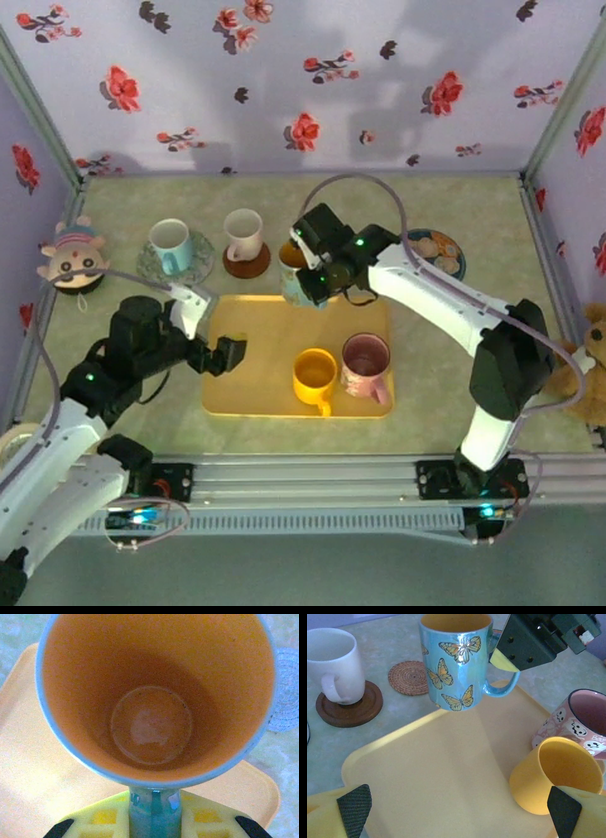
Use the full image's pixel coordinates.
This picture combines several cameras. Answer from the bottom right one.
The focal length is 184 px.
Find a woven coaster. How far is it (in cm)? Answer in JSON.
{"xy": [409, 678], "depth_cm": 39.2}
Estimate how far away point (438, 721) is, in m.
0.341
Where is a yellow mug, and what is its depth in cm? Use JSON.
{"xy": [554, 775], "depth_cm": 28.4}
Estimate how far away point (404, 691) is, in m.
0.369
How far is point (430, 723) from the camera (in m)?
0.335
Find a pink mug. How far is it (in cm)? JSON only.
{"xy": [578, 723], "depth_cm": 23.6}
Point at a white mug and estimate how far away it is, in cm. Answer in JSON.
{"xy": [335, 663], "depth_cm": 24.3}
